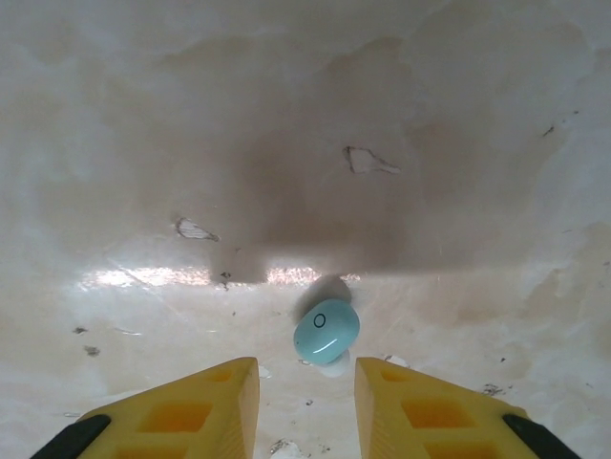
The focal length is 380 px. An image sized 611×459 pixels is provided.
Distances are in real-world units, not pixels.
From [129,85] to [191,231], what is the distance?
0.133 ft

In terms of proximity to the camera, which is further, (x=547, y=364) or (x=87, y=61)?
(x=547, y=364)

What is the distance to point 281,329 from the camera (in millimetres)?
122

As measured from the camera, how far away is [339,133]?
0.099 metres

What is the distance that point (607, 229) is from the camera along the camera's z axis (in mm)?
115

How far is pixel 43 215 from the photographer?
103mm

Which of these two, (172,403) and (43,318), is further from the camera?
(43,318)

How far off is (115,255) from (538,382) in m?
0.153

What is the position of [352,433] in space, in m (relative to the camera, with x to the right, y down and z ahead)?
(0.018, 0.076, 0.143)

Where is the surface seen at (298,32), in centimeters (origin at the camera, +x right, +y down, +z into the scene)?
(-0.2, -4.8, 9.0)

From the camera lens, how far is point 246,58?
9.1 cm

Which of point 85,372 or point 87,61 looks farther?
point 85,372

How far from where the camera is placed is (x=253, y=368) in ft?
0.279

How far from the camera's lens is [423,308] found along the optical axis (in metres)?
0.122

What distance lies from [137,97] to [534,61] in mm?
101

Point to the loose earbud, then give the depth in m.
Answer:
[326,332], 0.111 m

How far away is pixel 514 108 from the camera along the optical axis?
100 mm

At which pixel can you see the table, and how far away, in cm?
(143, 115), 9.5 cm

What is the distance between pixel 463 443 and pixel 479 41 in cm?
9.0
